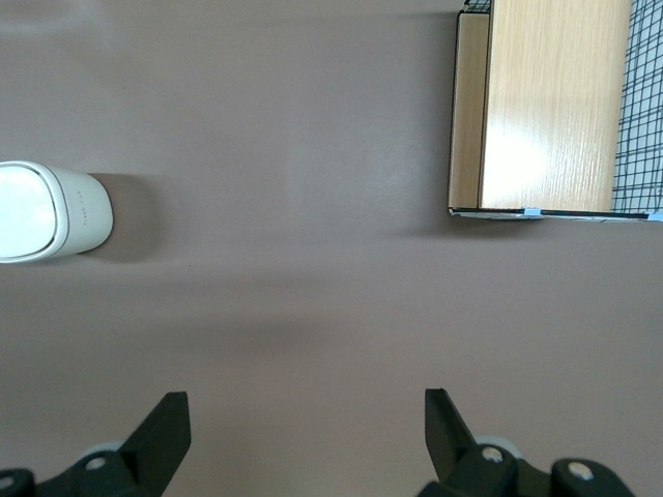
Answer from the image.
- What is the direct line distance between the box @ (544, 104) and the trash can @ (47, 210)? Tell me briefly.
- Estimated: 618 millimetres.
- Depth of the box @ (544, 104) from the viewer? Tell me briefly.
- 447 millimetres, roughly.
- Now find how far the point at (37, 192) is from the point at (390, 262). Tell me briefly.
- About 491 millimetres.
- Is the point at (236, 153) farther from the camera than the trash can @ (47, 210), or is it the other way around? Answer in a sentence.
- The point at (236, 153) is further.
